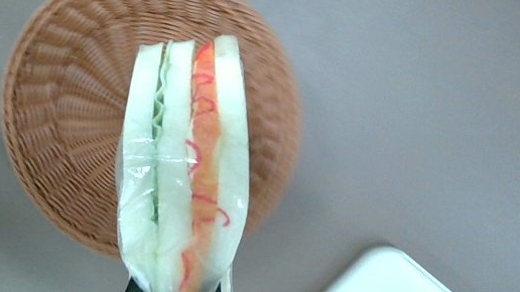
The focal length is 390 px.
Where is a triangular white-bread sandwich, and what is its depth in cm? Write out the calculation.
Pixel: (181, 207)
Edges: (117, 211), (247, 211)
Span in pixels = 247 - 117 = 130 px
True span ≈ 4.6 cm
Depth = focal length · true span / span in pixels = 390 · 4.6 / 130 = 13.8 cm
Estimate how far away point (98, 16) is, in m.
0.38
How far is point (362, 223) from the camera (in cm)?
43.7
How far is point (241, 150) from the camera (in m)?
0.14
